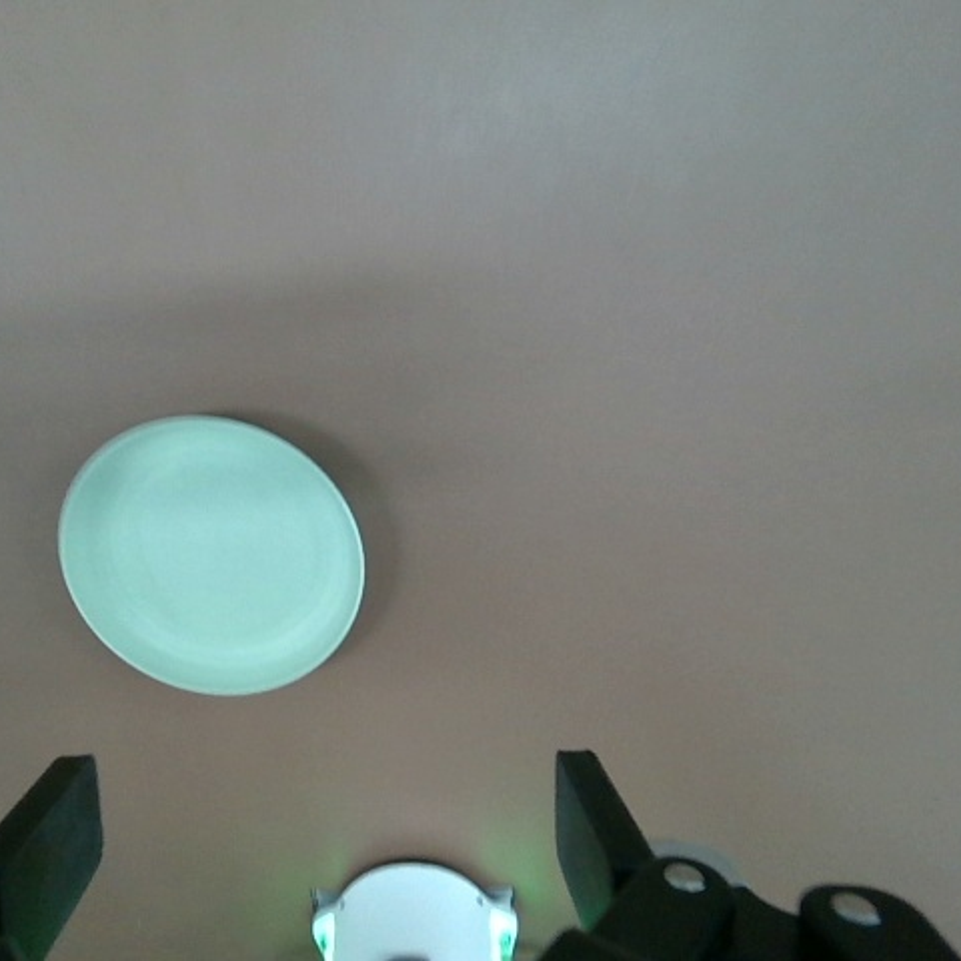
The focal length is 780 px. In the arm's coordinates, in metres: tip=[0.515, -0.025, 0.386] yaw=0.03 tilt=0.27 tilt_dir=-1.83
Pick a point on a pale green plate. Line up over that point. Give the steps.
Pale green plate: at (211, 555)
Going straight down, the gripper lands at: (401, 363)
Error right in the image ≈ -0.140 m
Error up in the image ≈ -0.143 m
Image right, in the arm's axes = (cos(yaw), sin(yaw)) = (cos(0.03), sin(0.03)) = (1.000, 0.030)
Image up, in the arm's axes = (-sin(yaw), cos(yaw)) = (-0.030, 1.000)
Move = error right × image right + error up × image up = -0.140 × (1.000, 0.030) + (-0.143) × (-0.030, 1.000) = (-0.136, -0.147) m
New position = tip + move = (0.515, -0.025) + (-0.136, -0.147) = (0.379, -0.172) m
Distance to move = √((-0.136)² + (-0.147)²) = 0.200 m
Lined up to begin with (within 0.02 m)? 0.200 ≥ 0.02, so no
